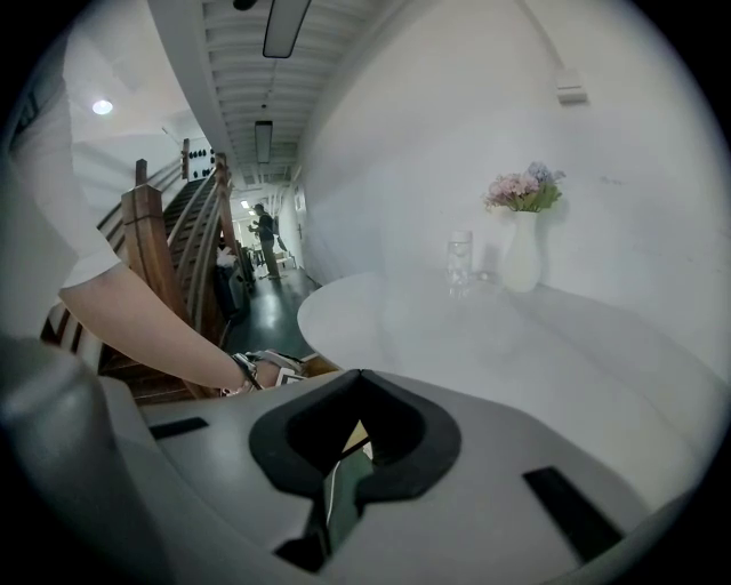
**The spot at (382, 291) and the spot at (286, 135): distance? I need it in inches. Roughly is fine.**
About 128 in.

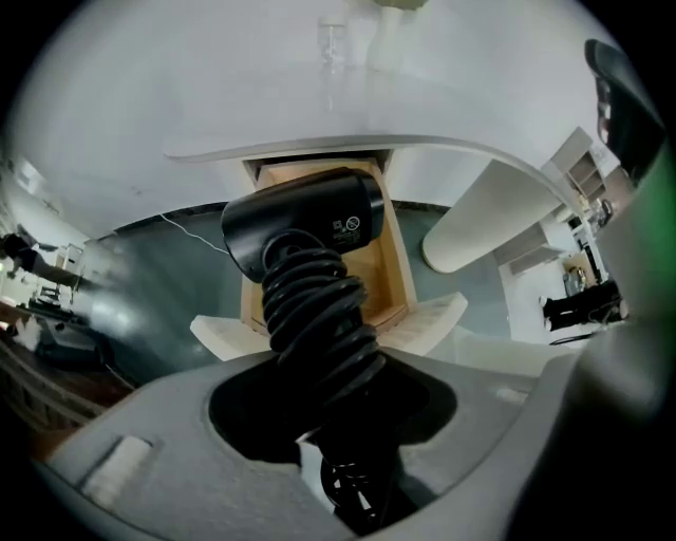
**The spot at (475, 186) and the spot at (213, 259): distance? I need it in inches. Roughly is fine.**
About 58 in.

